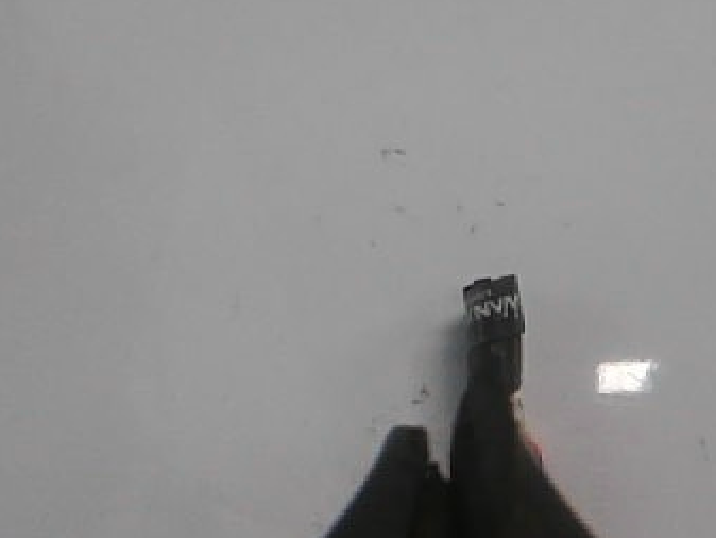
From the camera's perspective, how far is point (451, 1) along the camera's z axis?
1.324ft

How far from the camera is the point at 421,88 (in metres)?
0.399

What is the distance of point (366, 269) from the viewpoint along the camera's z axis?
39.1 cm

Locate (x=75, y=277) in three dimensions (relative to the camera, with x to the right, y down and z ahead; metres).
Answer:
(-0.107, 0.003, 0.410)

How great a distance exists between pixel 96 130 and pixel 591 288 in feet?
0.660

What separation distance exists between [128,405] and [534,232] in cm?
16.3

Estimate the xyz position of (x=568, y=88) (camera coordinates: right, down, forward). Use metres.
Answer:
(0.080, -0.069, 0.389)

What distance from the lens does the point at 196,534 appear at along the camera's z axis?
385mm

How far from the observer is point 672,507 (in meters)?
0.360

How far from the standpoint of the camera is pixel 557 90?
39.0cm

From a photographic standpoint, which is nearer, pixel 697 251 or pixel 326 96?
pixel 697 251

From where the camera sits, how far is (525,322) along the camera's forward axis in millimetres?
377

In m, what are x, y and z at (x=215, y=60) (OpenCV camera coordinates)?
(-0.055, -0.082, 0.416)

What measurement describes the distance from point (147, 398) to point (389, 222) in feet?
0.364

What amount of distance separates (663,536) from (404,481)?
0.283 metres

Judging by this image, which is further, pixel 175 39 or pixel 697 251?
pixel 175 39

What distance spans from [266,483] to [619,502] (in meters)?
0.127

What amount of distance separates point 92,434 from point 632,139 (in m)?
0.228

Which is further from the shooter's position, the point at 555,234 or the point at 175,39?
the point at 175,39

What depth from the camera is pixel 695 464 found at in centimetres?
36.1

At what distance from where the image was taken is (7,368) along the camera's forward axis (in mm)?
408
